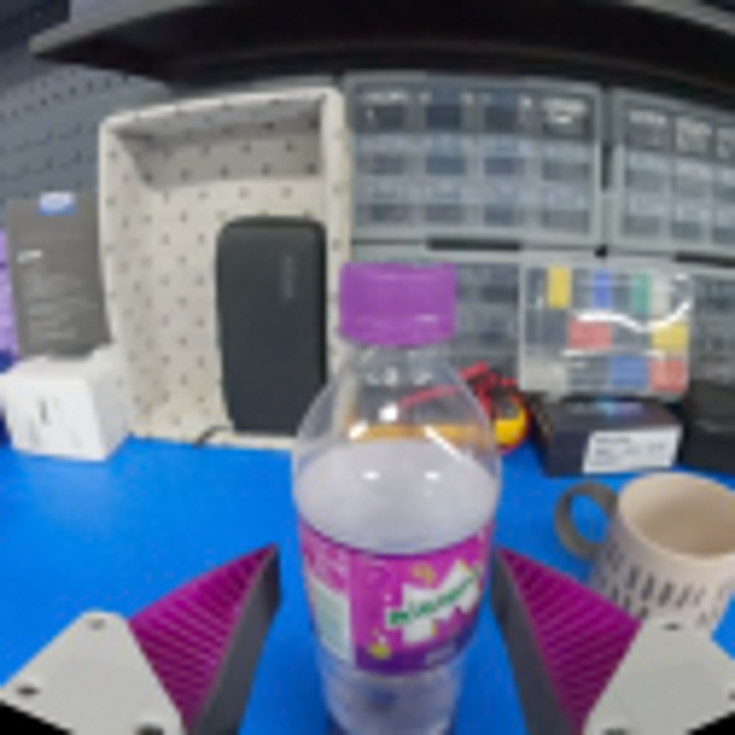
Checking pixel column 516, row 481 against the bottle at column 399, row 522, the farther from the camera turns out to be pixel column 516, row 481.
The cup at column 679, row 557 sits 0.211 m from the camera.
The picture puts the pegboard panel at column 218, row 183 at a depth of 0.501 m.
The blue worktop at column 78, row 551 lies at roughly 0.348 m from the camera.
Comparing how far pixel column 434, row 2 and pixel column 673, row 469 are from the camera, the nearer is pixel column 434, row 2.
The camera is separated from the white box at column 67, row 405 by 0.467 m.
